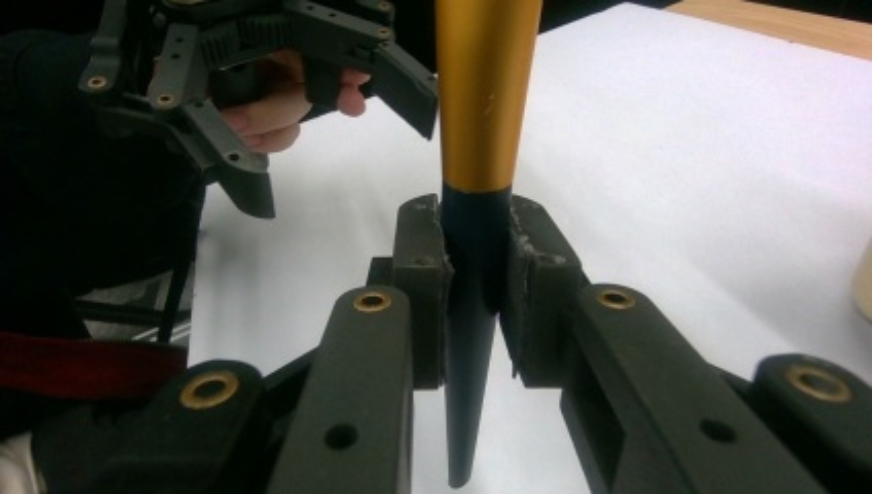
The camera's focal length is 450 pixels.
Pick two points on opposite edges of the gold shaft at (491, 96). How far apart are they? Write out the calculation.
Physical size ≈ 1.4 cm
Edge pixels: (441, 96), (525, 96)
Size in pixels = 525 − 441 = 84 px
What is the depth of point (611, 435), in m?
0.068
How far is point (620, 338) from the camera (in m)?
0.065
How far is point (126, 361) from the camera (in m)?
0.298
